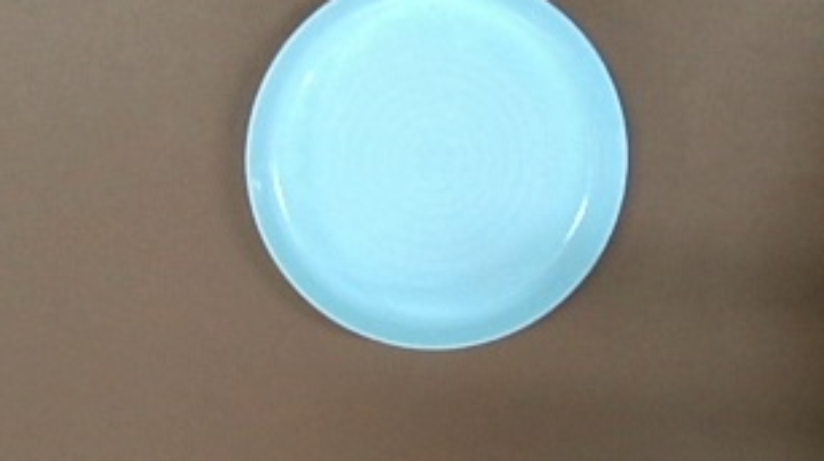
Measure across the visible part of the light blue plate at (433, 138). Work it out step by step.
Physical size ≈ 18.6 cm
Edges: (248, 158), (626, 158)
Size in the image = 626 - 248 = 378 px
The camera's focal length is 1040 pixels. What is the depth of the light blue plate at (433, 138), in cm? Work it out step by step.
Depth = focal length · physical size / size in the image = 1040 · 18.6 / 378 = 51.2 cm
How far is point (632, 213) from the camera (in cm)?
53.2
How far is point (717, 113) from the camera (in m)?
0.527
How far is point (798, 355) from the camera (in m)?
0.544
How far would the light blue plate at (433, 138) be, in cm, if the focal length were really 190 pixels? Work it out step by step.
Depth = focal length · physical size / size in the image = 190 · 18.6 / 378 = 9.3 cm
